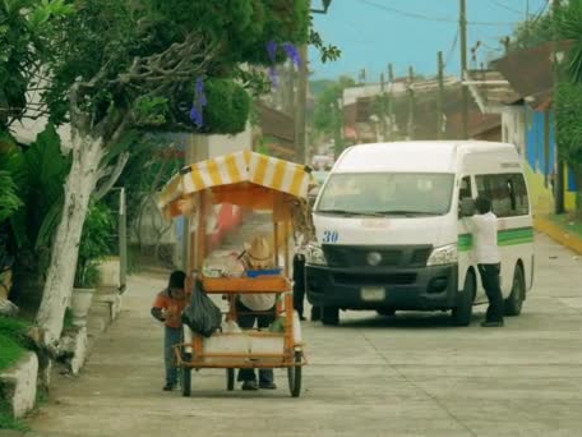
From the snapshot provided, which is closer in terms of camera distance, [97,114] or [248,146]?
[97,114]

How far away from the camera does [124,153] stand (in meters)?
19.5

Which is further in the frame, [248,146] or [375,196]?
[248,146]

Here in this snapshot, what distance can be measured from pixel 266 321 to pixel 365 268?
6.23 m

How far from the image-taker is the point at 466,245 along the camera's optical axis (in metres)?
21.4

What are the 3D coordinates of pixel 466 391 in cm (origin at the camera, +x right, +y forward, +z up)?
(154, 1502, -152)

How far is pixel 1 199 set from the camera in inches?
596

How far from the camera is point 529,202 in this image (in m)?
24.1

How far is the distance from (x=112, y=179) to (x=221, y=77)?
229 cm

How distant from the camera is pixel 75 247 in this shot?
604 inches

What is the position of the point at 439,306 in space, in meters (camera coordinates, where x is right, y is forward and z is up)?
(1.83, 20.99, -1.07)

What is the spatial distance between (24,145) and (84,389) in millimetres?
5997

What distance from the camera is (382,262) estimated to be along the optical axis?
21002mm

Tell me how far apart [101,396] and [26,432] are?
2640 millimetres

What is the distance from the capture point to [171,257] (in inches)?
1350

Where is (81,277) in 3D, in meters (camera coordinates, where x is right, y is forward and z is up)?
(-2.46, 20.10, -0.70)

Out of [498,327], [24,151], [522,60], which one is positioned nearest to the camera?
[24,151]

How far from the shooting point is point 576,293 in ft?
90.7

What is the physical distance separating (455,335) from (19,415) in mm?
8905

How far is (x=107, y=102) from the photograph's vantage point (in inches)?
704

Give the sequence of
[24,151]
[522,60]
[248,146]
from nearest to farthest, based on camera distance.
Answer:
[24,151]
[248,146]
[522,60]

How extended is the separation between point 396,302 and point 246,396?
6.54 m

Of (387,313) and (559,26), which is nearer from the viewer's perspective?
(387,313)
